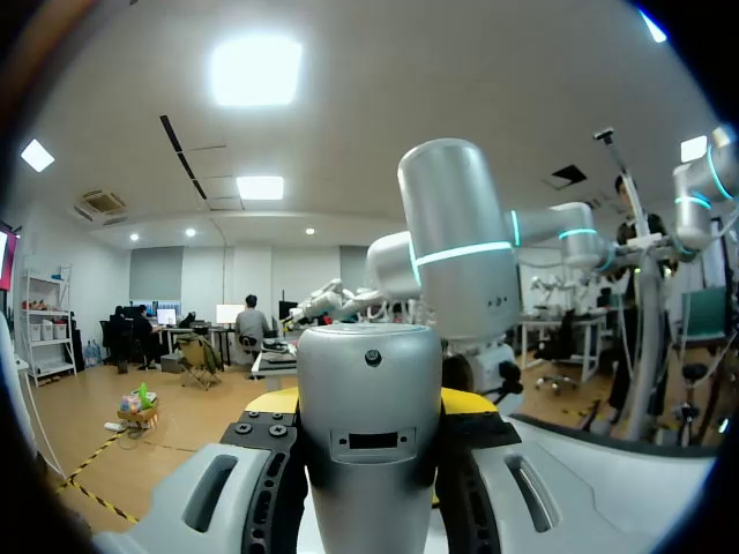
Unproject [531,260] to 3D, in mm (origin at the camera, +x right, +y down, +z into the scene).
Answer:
(3495, -566, 4659)

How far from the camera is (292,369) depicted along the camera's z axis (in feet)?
4.07

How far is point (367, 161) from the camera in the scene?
8.153ft

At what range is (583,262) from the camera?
0.48 meters

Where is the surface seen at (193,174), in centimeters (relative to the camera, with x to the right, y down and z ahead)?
(-213.1, -129.8, 205.4)

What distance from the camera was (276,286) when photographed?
4601 mm

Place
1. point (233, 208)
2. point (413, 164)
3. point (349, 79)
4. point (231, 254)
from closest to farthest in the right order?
1. point (413, 164)
2. point (349, 79)
3. point (233, 208)
4. point (231, 254)

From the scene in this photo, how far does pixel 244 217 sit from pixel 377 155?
2.32 metres

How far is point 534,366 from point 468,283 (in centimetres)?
381.6

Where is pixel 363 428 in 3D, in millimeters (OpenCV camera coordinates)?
(-4, 43, 65)

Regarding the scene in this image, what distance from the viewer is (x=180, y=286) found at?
394.4 cm

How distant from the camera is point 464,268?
192 mm

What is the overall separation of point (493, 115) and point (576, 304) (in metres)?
2.41

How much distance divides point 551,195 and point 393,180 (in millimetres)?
2595

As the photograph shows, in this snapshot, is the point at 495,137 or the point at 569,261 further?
the point at 495,137

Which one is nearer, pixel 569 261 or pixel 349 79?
pixel 569 261

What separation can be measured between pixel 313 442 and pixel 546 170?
11.521 ft

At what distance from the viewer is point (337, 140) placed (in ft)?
6.76

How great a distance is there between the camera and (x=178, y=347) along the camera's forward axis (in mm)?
2496

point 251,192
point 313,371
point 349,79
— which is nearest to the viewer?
point 313,371

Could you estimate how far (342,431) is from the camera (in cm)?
6.5

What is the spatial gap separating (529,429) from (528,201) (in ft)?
13.19

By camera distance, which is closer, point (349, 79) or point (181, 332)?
point (349, 79)
